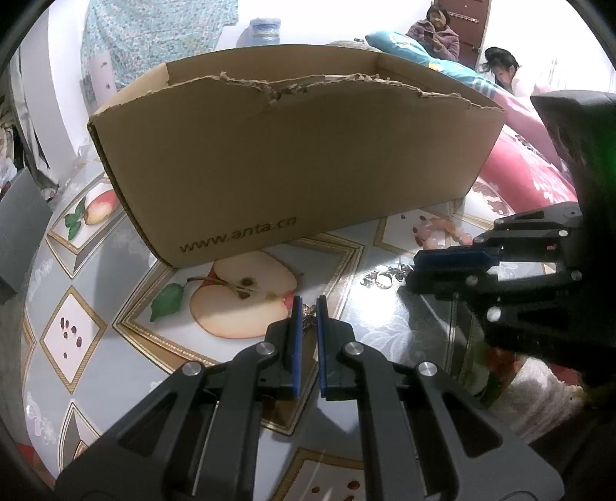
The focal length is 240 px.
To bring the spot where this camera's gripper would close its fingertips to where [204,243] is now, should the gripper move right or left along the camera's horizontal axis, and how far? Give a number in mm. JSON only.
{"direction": "left", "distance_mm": 64}

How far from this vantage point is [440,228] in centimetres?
18.9

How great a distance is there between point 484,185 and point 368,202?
217 mm

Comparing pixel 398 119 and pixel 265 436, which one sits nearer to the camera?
pixel 265 436

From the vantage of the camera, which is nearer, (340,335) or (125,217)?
(340,335)

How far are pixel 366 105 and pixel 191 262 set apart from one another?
0.14m

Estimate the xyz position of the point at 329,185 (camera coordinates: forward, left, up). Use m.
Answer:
(0.136, -0.012, 0.036)

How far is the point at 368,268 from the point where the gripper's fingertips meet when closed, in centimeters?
5.2

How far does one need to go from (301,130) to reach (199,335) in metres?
0.12

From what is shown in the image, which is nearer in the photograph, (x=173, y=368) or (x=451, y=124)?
(x=173, y=368)

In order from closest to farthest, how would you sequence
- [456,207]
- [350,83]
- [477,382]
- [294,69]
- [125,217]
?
[350,83] → [477,382] → [125,217] → [456,207] → [294,69]

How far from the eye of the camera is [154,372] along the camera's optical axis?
0.332 ft

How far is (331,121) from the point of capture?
0.331 feet

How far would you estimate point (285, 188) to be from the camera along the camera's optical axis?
126mm

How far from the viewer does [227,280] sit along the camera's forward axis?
0.14 metres

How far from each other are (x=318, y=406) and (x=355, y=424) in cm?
2.3

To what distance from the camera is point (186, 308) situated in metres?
0.13

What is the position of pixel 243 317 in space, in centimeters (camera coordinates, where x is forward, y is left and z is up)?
(13.1, 3.9, -4.2)

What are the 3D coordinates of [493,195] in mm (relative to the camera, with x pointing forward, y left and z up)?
(235, -240, 65)

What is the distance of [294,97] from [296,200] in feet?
0.21

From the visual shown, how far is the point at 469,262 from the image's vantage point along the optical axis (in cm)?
10.9

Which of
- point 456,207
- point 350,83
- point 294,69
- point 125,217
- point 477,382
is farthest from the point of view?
point 294,69

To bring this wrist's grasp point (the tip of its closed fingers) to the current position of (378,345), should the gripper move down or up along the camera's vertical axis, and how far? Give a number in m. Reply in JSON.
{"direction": "down", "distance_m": 0.023}

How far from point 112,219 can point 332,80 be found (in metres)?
0.22

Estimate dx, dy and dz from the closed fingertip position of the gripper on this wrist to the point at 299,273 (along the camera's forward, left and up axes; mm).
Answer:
(22, 6, 17)

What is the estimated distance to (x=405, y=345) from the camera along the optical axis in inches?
4.91

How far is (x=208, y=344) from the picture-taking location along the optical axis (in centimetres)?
11.8
